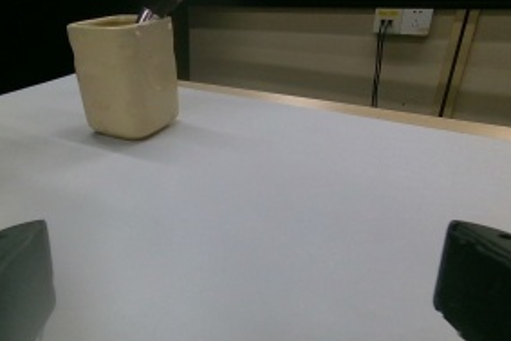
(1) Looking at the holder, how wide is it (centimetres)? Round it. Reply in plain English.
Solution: The holder is approximately 10 cm in width.
